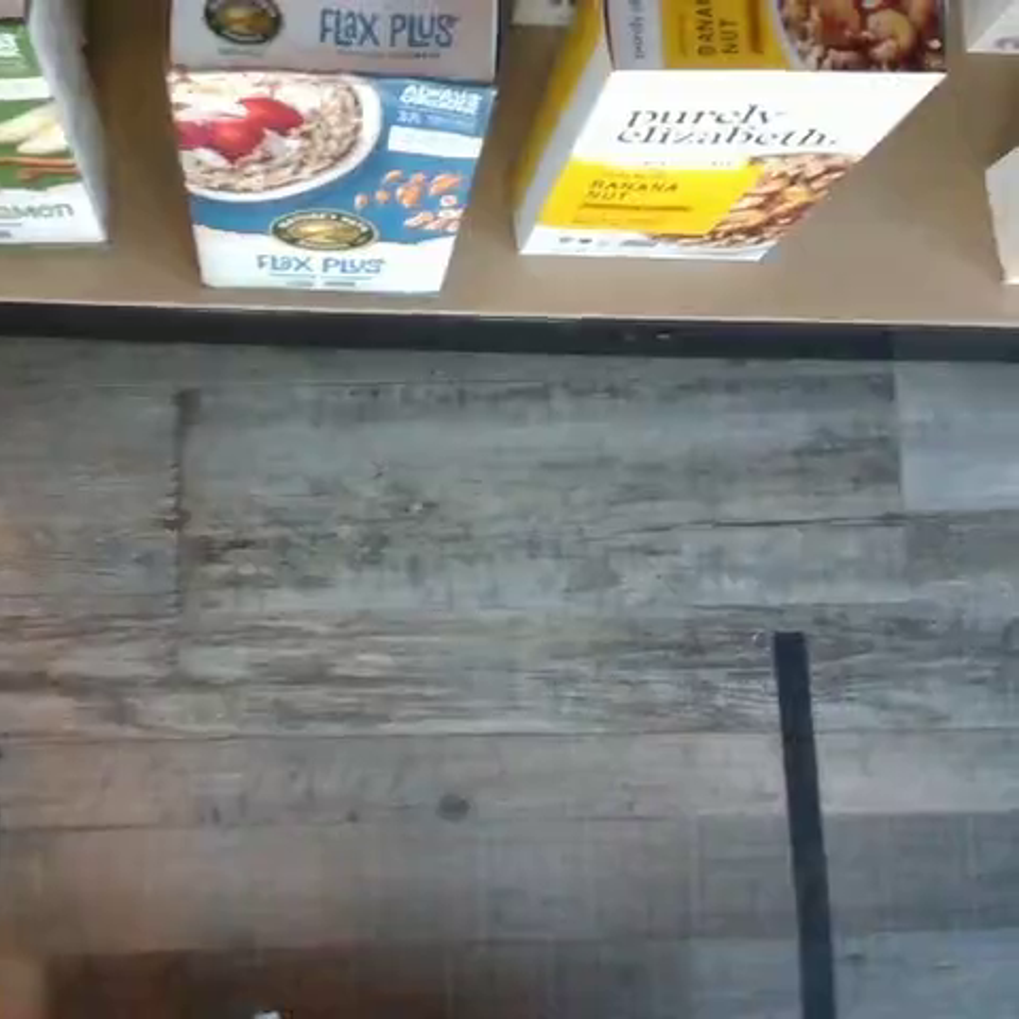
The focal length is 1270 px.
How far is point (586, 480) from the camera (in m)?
0.749
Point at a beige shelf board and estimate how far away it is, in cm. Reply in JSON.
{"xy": [899, 249], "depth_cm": 69.8}
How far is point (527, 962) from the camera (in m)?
0.710
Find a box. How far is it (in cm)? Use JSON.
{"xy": [699, 122], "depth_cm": 52.7}
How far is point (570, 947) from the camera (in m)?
0.712
